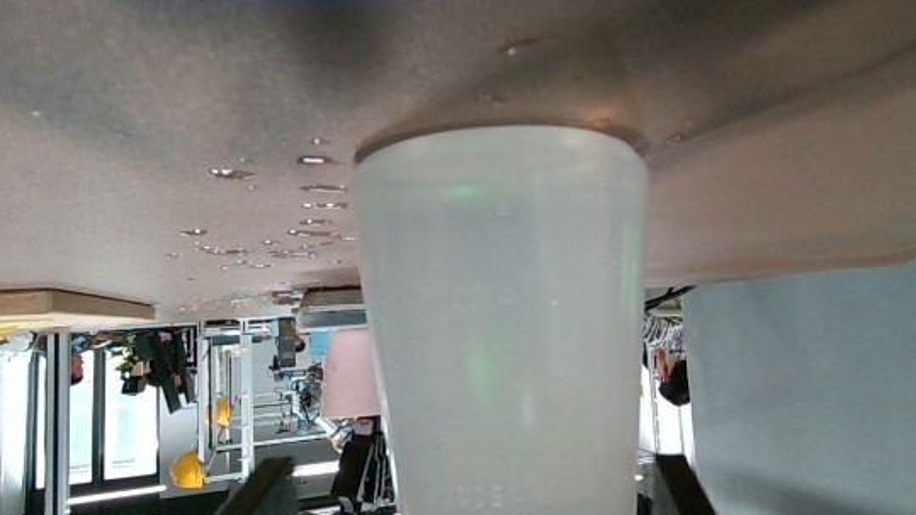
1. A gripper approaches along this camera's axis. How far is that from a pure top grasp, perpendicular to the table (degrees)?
85
